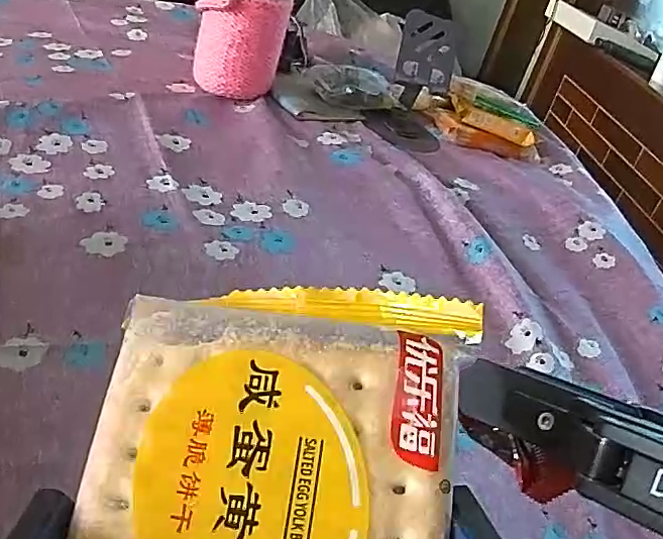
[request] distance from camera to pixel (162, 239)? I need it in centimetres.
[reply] 36.2
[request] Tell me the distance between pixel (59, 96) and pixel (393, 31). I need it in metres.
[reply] 1.143
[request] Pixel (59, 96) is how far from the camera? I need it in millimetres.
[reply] 477
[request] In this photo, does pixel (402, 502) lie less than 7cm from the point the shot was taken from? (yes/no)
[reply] no
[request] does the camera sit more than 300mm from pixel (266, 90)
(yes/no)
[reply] yes
